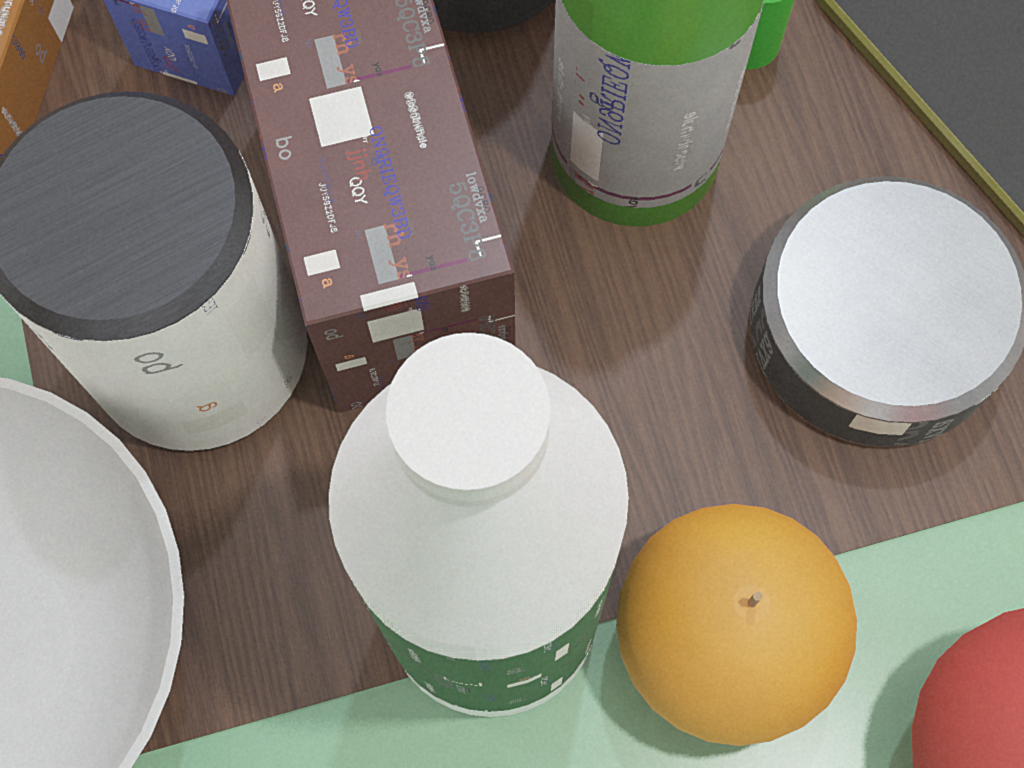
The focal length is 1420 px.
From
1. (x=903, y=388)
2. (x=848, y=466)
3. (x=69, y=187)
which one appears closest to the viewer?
(x=69, y=187)

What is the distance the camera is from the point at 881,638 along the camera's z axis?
449 millimetres

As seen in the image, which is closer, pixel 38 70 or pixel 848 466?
pixel 848 466

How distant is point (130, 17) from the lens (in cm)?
48.4

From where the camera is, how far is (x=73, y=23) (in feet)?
1.719

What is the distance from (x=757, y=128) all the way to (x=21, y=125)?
26.1 cm

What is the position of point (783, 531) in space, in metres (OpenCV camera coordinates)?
(0.077, 0.042, 0.402)

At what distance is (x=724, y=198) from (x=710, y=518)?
0.459ft

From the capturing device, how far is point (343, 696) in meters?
0.444

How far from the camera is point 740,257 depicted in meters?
0.491

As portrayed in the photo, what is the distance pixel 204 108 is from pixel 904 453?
10.78 inches

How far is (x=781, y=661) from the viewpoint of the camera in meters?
0.385

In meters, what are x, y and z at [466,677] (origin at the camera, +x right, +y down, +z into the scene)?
(-0.011, 0.074, 0.355)

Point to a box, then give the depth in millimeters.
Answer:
[373,183], 412 millimeters

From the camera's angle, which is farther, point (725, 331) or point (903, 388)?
point (725, 331)

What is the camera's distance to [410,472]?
259mm

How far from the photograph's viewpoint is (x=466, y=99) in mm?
512

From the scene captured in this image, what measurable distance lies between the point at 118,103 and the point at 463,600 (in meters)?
0.181
